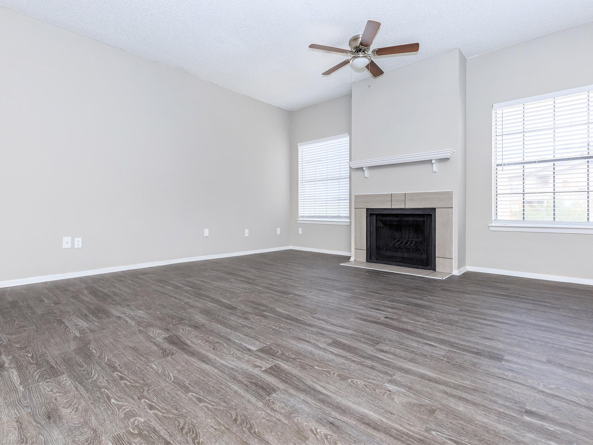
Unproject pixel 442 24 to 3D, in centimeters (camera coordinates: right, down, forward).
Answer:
(155, -210, 313)

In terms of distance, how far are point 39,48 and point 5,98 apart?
2.13ft

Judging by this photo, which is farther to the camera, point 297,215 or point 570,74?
point 297,215

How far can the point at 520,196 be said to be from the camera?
3492 millimetres

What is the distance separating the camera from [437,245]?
373 centimetres

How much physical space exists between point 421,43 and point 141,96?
3560 millimetres

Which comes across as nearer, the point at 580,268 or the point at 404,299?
the point at 404,299

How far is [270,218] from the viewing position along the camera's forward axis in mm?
5714

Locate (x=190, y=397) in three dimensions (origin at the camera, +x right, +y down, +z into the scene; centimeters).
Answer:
(-42, 70, 122)

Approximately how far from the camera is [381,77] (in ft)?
13.8

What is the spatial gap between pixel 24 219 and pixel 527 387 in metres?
4.25

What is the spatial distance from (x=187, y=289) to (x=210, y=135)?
274 cm

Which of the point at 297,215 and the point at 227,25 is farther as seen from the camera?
the point at 297,215

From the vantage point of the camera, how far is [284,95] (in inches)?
206

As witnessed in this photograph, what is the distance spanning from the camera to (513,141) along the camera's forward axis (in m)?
3.53

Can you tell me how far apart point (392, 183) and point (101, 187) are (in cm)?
373

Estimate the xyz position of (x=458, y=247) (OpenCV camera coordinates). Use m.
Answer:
(1.99, 0.30, 3.61)

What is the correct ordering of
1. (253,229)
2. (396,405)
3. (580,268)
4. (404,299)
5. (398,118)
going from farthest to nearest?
1. (253,229)
2. (398,118)
3. (580,268)
4. (404,299)
5. (396,405)

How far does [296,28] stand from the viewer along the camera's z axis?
3271mm

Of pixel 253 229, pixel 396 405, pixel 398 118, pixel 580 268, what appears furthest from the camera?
pixel 253 229

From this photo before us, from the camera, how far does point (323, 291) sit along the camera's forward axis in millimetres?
2829

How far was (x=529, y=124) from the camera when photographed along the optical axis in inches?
135

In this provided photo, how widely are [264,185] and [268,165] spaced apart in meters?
0.39
